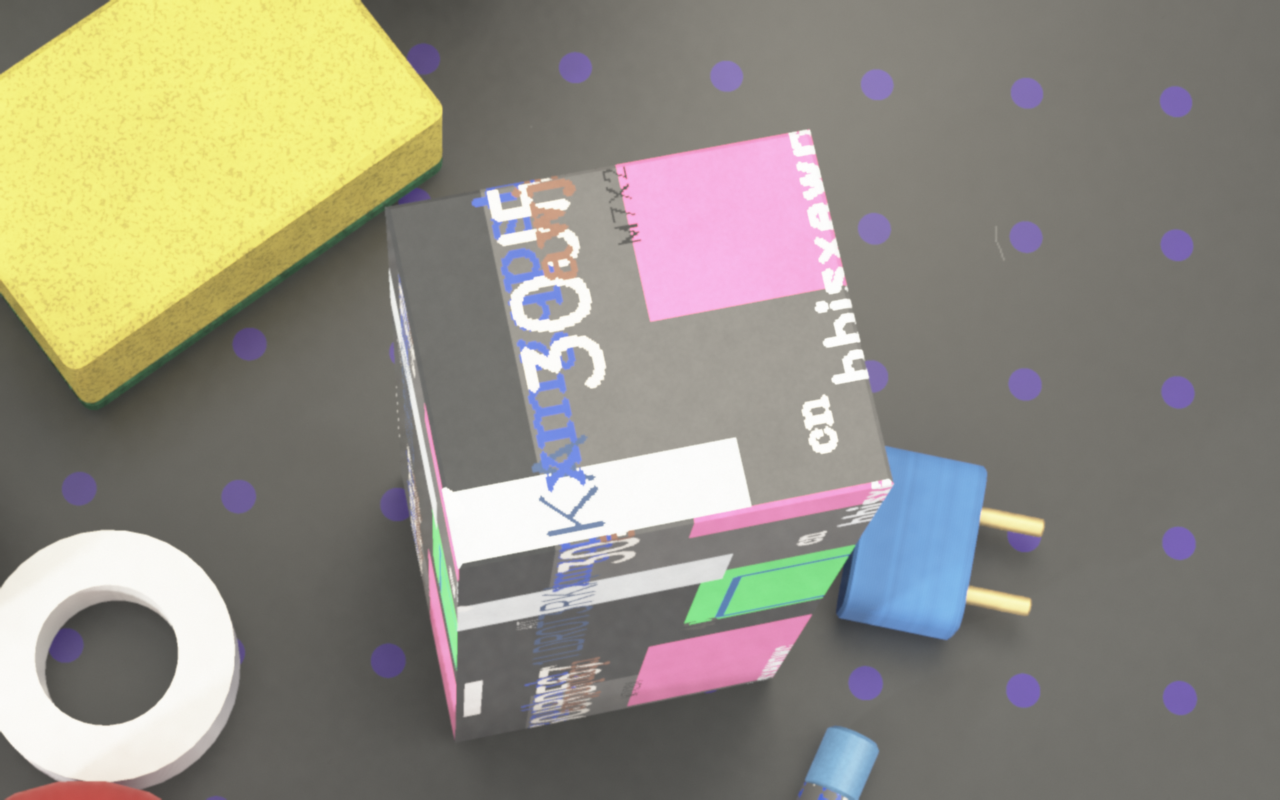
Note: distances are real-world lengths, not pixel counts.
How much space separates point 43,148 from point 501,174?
0.367 ft

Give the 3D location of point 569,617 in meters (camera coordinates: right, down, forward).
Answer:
(-0.013, 0.041, 0.582)

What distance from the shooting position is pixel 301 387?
73.0 cm

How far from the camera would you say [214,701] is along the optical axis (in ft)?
2.266

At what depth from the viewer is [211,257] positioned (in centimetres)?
69.4

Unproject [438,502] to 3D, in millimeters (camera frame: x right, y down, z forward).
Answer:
(-35, 18, 544)

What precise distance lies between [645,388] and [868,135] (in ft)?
0.804

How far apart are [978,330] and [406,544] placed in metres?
0.146

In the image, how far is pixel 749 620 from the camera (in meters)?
0.630

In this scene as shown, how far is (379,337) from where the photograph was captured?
73.4 cm

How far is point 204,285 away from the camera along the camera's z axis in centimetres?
69.7

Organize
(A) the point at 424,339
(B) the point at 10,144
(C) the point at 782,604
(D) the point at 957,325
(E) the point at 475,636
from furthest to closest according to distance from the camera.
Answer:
(D) the point at 957,325, (B) the point at 10,144, (C) the point at 782,604, (E) the point at 475,636, (A) the point at 424,339

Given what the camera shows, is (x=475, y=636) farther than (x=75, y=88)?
No

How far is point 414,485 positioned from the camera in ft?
2.134

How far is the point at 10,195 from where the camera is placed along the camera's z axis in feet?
2.280

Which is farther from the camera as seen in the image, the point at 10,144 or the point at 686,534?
the point at 10,144

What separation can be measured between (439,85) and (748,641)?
17.4 cm
